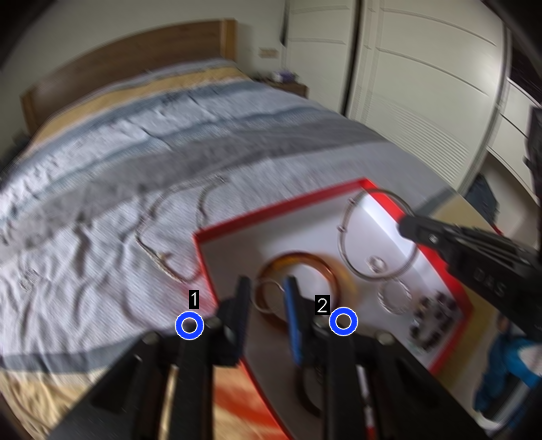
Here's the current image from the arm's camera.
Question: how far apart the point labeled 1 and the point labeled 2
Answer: ~0.128 m

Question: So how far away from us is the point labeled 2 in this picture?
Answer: Roughly 0.157 m.

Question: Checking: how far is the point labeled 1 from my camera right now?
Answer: Depth: 0.146 m.

